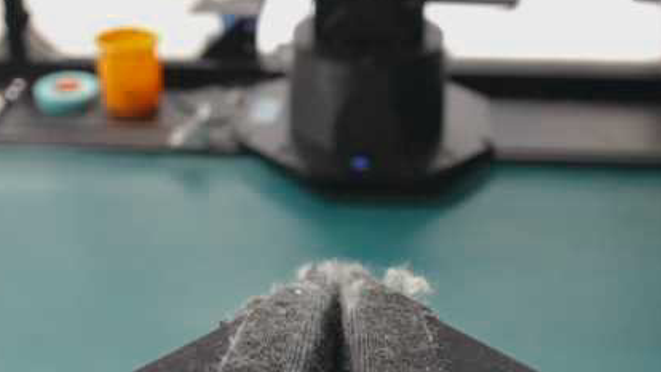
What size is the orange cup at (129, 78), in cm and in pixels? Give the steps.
Physical size ≈ 7.8 cm
Endpoints: (127, 27), (132, 118)
Apparent size = sqrt((132 - 127)^2 + (118 - 27)^2) = 91 px
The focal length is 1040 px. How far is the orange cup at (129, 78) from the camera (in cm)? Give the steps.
Depth = focal length * physical size / apparent size = 1040 * 7.8 / 91 = 89.1 cm
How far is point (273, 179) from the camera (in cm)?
80.0
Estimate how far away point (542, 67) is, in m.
0.96
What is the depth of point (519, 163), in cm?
83.5
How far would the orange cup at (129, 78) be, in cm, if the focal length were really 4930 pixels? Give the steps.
Depth = focal length * physical size / apparent size = 4930 * 7.8 / 91 = 422.6 cm
